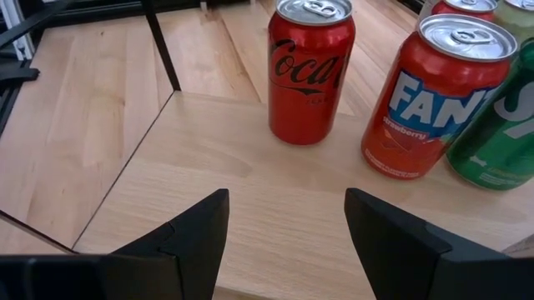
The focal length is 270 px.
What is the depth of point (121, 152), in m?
0.325
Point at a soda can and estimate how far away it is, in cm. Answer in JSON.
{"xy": [451, 65], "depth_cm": 15.7}
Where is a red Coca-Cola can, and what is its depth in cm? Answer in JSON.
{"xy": [312, 28], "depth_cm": 18.0}
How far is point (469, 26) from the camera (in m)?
0.174
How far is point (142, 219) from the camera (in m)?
0.220
